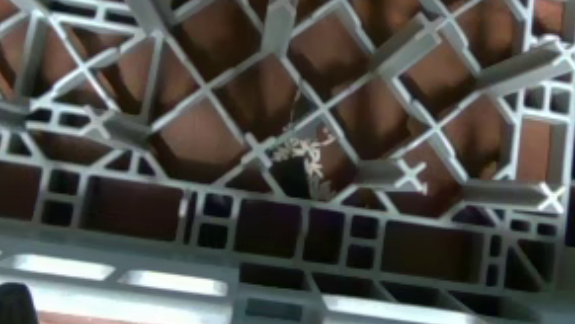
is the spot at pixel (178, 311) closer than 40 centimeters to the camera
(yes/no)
yes
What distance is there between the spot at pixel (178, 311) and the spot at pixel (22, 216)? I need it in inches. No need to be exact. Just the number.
5
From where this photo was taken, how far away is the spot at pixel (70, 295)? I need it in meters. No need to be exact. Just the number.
0.21
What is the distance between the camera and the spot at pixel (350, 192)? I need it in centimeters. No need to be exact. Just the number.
30
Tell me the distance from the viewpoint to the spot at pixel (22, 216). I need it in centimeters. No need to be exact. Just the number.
30
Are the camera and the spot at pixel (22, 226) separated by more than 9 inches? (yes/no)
yes
